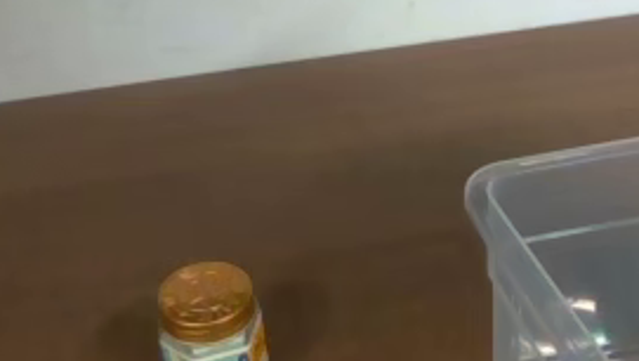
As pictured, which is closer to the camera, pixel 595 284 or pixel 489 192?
pixel 489 192

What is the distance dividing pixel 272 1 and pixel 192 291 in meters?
0.36

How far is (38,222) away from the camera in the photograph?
458 mm

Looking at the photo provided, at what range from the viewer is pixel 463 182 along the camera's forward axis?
0.46 meters

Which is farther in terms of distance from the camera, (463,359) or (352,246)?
(352,246)

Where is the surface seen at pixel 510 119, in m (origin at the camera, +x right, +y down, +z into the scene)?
(0.124, -0.041, 0.522)

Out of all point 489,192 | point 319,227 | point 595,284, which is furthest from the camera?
point 319,227

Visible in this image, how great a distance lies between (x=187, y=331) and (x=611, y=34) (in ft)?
1.52

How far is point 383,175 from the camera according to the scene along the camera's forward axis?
0.48m

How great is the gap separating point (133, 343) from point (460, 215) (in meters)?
0.19

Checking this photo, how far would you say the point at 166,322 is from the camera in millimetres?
309

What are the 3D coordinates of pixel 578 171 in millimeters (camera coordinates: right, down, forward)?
(90, -4, 282)

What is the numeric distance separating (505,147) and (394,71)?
0.457 ft

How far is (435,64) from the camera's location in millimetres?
609

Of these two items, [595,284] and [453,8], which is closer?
[595,284]

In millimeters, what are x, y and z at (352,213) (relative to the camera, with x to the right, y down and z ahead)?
(17, 19, 443)

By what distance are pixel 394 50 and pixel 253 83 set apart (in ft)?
0.40

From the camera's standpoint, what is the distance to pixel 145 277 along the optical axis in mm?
405

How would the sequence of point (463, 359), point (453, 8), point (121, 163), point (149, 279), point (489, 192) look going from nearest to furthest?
point (489, 192) < point (463, 359) < point (149, 279) < point (121, 163) < point (453, 8)

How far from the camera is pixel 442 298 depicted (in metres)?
0.38

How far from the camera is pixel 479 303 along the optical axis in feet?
1.22

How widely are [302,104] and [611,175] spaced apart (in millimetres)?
309

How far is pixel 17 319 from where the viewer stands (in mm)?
383
